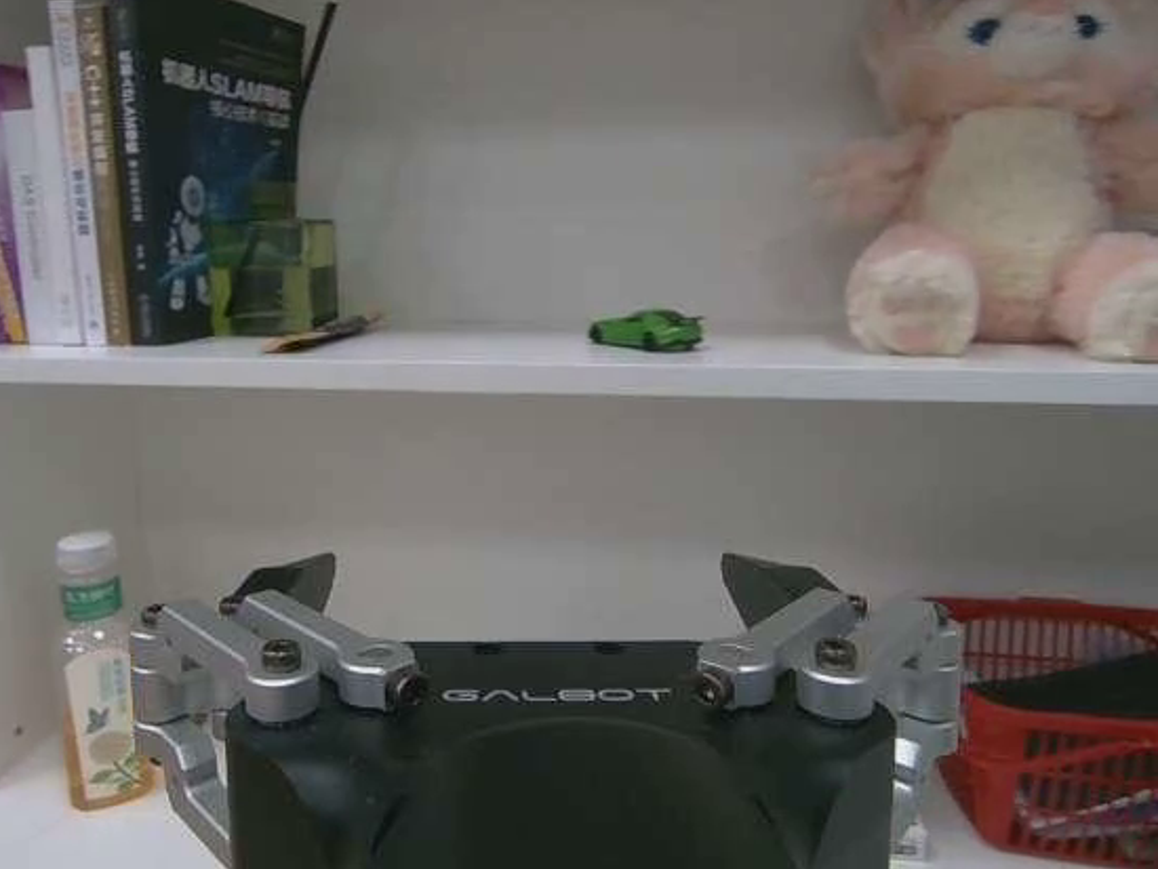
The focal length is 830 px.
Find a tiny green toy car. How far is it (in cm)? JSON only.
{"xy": [655, 327], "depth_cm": 51.6}
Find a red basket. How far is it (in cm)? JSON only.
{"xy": [1047, 783], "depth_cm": 53.3}
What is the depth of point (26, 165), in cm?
59.4
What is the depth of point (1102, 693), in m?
0.617
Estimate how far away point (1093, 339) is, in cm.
45.7
